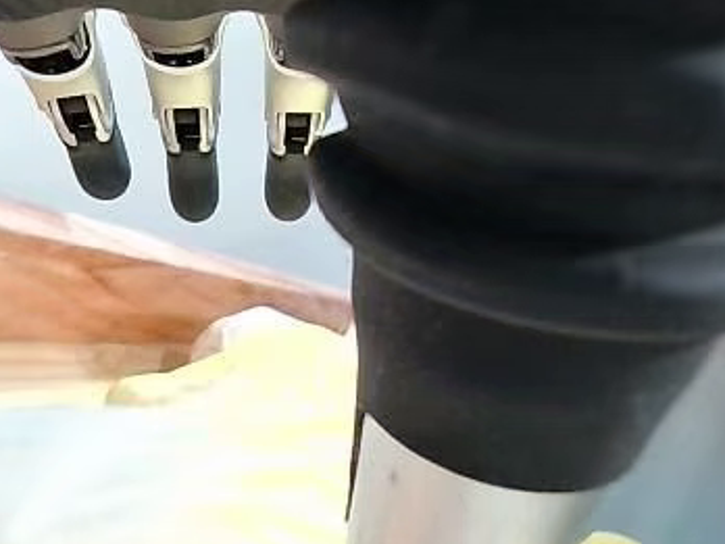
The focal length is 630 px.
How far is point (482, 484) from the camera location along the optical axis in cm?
6.9

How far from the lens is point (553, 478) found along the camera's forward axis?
0.069 metres

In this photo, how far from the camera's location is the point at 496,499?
69mm

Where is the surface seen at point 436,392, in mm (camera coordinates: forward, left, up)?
(67, -8, -13)

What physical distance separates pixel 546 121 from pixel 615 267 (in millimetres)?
14

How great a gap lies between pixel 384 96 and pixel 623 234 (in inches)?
0.88

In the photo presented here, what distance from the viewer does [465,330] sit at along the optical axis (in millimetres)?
63

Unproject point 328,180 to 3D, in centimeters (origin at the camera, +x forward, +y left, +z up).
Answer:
(6.3, 0.4, 0.9)

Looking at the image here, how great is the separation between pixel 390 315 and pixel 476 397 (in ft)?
0.039

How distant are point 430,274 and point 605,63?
2.0 centimetres

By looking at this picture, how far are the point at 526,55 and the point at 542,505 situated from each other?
4.6 centimetres

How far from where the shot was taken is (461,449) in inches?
2.67

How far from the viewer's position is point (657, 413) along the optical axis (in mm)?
70

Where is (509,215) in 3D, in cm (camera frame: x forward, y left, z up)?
(5.6, -1.2, 0.4)

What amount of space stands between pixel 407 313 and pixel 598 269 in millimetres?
18

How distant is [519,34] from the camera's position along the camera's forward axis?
50mm

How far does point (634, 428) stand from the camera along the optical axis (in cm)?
6.9

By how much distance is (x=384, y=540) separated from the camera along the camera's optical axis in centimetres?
7.5
